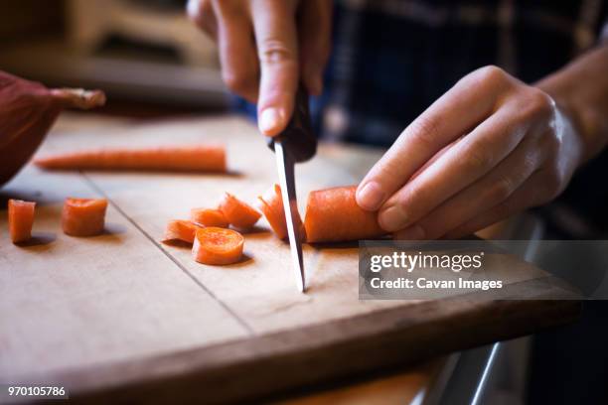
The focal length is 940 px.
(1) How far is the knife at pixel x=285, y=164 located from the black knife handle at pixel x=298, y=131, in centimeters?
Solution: approximately 4.6 centimeters
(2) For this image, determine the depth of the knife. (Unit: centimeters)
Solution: approximately 57.3 centimeters
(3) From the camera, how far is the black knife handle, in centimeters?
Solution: approximately 61.3 centimeters
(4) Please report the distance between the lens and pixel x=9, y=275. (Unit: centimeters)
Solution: approximately 51.7 centimeters
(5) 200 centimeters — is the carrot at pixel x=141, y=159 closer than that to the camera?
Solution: yes
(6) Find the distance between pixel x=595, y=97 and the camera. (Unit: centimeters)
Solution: approximately 63.1 centimeters
